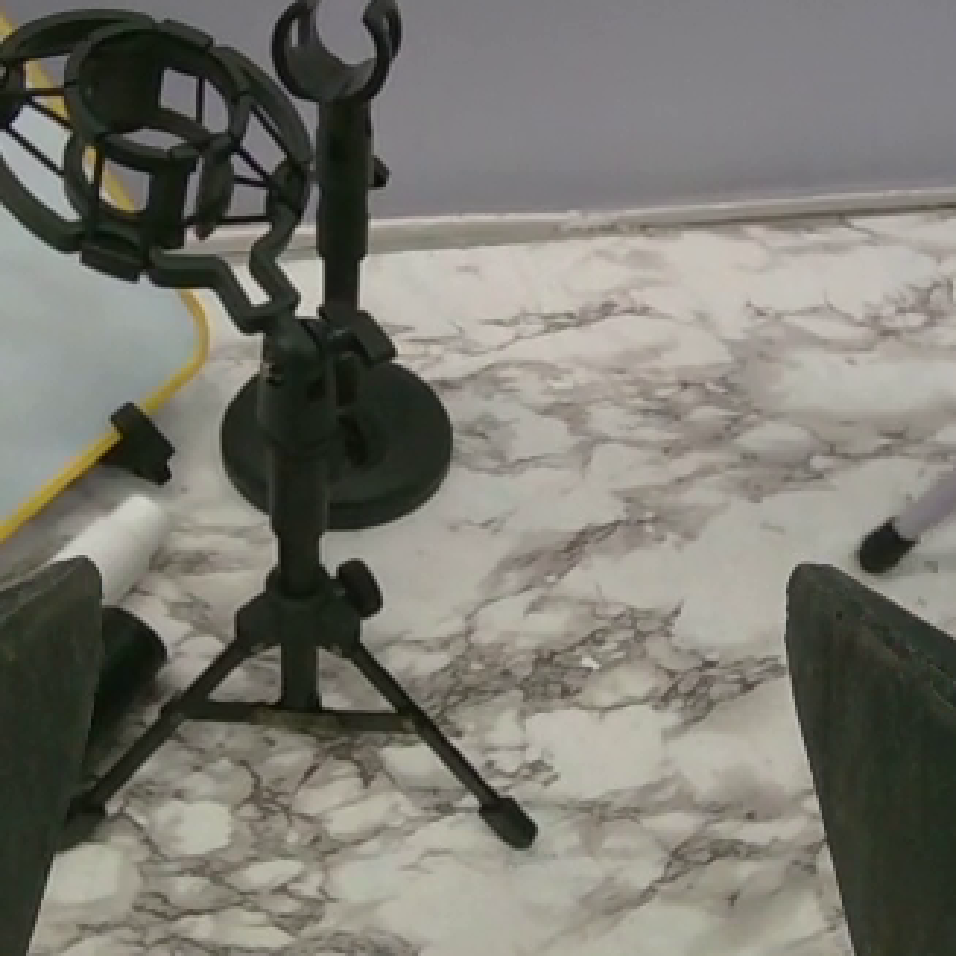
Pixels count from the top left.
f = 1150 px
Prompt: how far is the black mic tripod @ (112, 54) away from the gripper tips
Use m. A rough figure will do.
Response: About 0.25 meters straight-line.

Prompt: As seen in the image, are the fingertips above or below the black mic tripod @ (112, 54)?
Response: In the image, the fingertips are below the black mic tripod @ (112, 54).

